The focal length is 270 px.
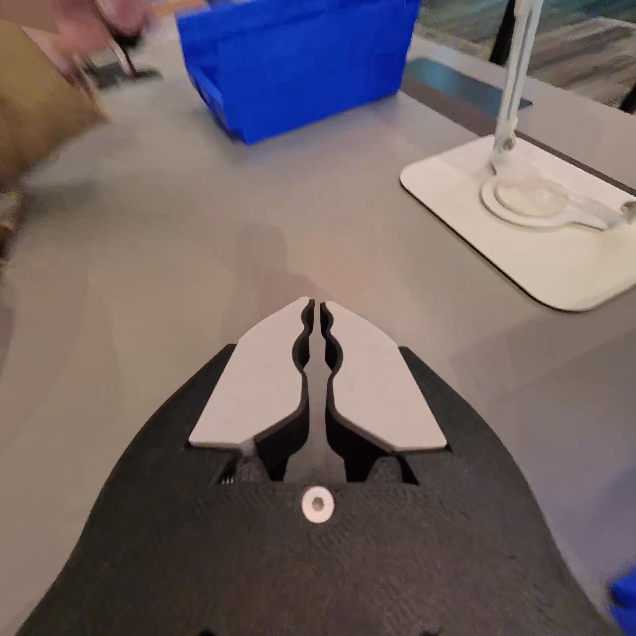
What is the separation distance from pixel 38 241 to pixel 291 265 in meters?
0.299

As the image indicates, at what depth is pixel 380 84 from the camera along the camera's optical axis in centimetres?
40.1

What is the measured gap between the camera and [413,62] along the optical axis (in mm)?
490

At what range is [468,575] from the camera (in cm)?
4.2

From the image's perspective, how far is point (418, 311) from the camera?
0.709ft

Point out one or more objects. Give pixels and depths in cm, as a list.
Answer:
- blue bin (296,62): 32.5 cm
- white stand (516,213): 25.3 cm

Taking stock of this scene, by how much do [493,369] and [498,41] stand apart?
1.352 m

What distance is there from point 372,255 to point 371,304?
0.186 feet

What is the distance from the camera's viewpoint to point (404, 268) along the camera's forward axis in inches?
9.47

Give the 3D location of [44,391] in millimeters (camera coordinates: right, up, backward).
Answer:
(-212, -57, -207)

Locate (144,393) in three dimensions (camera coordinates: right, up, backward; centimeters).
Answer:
(-13.0, -5.7, -19.9)

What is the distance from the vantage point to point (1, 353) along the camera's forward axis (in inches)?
8.99

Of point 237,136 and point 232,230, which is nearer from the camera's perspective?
point 232,230

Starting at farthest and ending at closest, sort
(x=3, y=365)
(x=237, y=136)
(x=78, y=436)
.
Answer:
(x=237, y=136)
(x=3, y=365)
(x=78, y=436)

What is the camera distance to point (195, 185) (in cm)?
33.8

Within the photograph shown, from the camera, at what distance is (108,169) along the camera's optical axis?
37.6cm

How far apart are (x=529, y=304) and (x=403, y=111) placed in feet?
1.153

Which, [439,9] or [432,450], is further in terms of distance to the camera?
[439,9]
